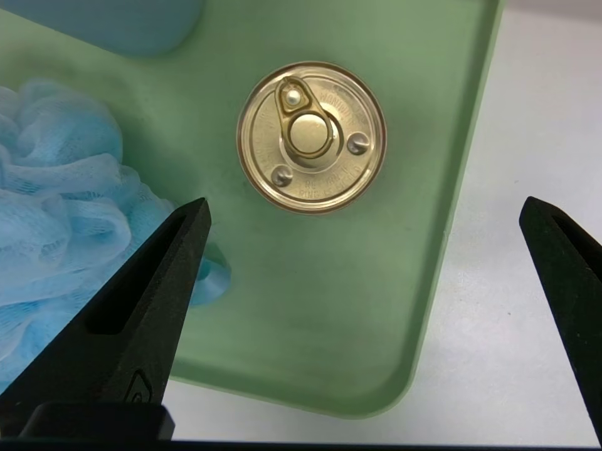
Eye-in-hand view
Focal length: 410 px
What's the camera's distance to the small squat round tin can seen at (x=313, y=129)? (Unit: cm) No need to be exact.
18 cm
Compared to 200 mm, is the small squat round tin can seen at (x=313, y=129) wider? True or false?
false
